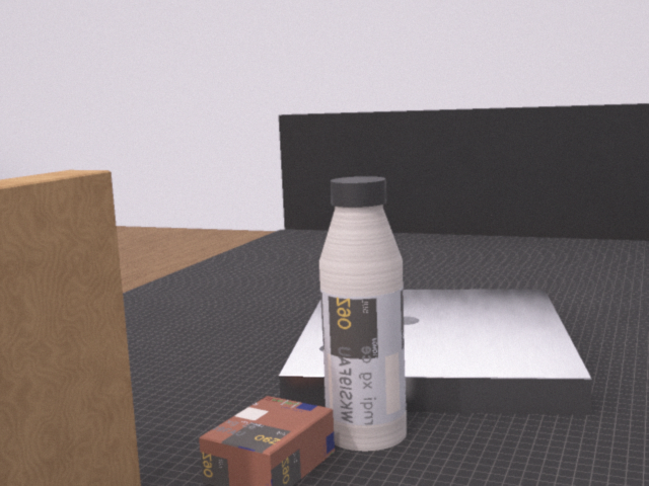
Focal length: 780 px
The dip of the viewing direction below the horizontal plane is 11°.
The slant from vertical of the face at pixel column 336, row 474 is 90°.
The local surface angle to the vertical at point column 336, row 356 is 0°.
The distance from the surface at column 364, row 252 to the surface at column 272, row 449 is 11.1 centimetres.
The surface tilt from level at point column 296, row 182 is 90°.
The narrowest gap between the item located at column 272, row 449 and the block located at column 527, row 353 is 4.0 centimetres.
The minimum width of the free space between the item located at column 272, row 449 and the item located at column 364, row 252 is 0.7 centimetres.
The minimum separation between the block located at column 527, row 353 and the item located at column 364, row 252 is 0.8 centimetres.
